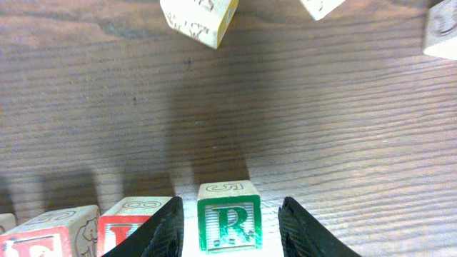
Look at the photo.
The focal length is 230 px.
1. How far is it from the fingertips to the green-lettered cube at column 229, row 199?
12 mm
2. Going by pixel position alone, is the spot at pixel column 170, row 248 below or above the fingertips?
Below
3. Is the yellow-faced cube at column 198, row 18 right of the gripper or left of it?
Left
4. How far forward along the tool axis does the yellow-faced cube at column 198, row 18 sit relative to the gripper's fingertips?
47 mm
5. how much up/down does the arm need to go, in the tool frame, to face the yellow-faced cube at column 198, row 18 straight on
Up: 71 mm
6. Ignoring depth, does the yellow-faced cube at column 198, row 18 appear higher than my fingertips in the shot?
Yes
